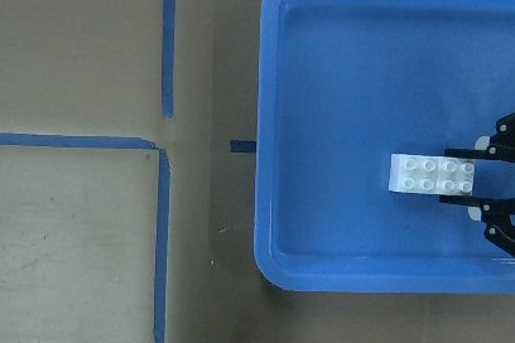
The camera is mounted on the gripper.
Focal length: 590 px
Query: For grasp planning: is the width of the white block at x=422, y=174 less than 0.013 meters?
Result: nope
Query: On screen, is the tray at x=385, y=61 positioned down or up compared with the white block at x=422, y=174?
Result: up
